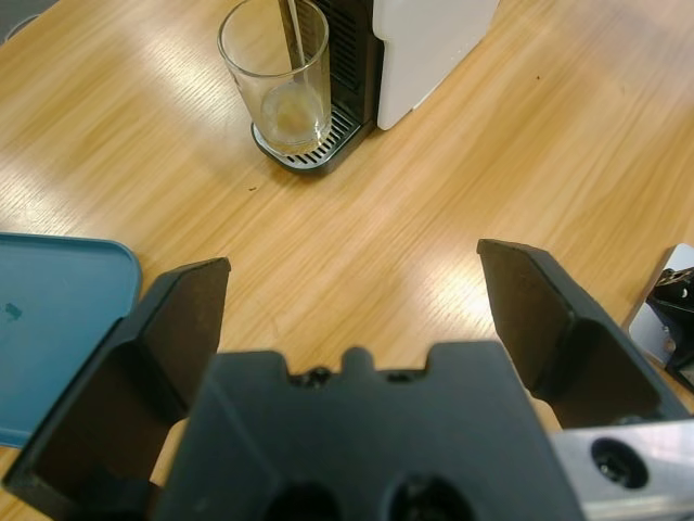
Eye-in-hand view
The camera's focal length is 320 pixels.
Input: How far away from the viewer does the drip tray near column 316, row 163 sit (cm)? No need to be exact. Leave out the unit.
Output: 28
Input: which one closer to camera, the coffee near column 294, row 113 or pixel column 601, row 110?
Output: coffee near column 294, row 113
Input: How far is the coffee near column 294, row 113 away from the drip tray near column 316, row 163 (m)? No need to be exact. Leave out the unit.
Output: 0.05
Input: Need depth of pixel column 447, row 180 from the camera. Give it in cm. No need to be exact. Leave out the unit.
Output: 31
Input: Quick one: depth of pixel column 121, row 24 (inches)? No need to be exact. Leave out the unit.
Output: 14
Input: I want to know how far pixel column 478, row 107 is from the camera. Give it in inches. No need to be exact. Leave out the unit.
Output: 13
